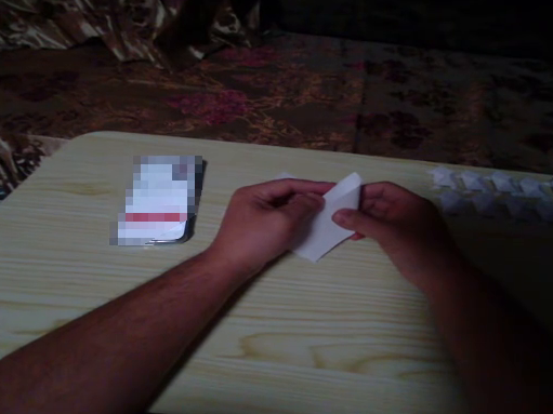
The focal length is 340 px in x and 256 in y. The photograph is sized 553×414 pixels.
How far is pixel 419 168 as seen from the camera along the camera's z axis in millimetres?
462

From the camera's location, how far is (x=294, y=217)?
27.9cm

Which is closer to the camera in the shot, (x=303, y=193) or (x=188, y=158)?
(x=303, y=193)

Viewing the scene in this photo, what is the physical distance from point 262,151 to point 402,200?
228mm

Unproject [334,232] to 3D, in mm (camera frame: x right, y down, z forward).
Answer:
(57, 33, 341)

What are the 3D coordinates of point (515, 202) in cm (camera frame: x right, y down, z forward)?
(30.5, -0.9, 43.0)

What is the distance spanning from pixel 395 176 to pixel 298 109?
1.771 feet

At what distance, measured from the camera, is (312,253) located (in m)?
0.350

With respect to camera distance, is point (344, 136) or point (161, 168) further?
point (344, 136)

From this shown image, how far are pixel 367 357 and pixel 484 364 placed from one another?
89 millimetres

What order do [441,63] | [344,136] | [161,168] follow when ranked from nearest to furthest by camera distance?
[161,168]
[344,136]
[441,63]

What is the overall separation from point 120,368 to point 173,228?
173 mm

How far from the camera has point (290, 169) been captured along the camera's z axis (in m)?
0.454

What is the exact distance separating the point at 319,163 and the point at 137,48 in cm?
89.3

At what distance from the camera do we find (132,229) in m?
0.365

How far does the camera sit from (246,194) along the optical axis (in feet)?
0.964

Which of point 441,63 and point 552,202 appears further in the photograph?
point 441,63

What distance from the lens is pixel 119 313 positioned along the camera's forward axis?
0.248 metres

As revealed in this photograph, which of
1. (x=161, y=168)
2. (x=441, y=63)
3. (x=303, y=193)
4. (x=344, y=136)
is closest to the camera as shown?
(x=303, y=193)

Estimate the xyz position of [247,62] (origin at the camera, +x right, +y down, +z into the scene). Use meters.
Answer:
(-0.094, -0.623, 1.071)

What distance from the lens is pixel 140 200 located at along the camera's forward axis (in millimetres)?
417

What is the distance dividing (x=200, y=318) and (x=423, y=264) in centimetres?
18.7

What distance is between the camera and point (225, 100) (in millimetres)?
896
